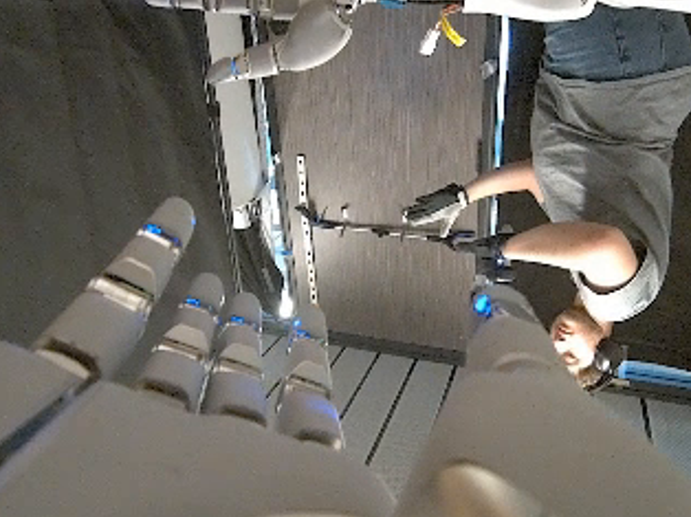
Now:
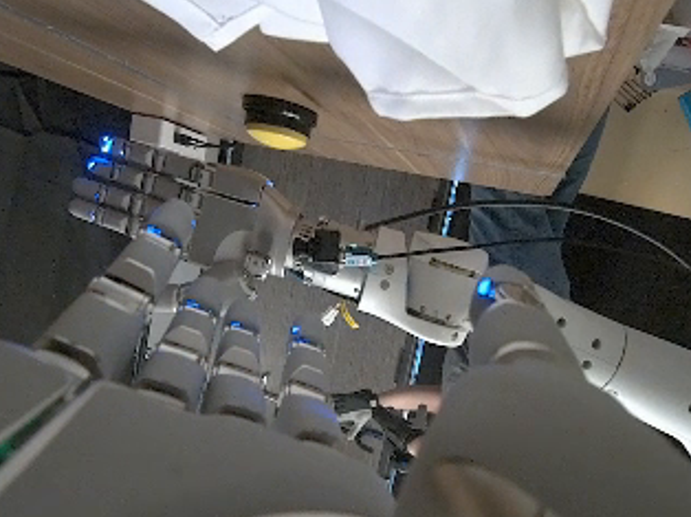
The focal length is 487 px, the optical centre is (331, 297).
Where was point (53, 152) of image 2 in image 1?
[84, 12]
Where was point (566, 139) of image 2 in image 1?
out of view
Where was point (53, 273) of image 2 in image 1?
[126, 145]
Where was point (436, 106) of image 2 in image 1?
out of view
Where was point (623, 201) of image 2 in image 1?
out of view
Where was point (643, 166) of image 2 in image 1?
out of view
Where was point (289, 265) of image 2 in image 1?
out of view
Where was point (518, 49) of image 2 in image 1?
out of view
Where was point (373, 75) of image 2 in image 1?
out of view
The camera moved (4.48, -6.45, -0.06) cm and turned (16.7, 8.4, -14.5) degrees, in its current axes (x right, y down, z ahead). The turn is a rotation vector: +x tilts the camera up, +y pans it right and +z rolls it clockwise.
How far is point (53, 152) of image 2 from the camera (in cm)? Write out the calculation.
Same point in image 1: (84, 12)
Lens distortion: small, but non-square pixels can throw off triangulation
Depth by eye ~ 83.9 cm
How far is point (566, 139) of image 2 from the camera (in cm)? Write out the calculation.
Same point in image 1: out of view, so can't triangulate
Depth by eye ~ 40.5 cm
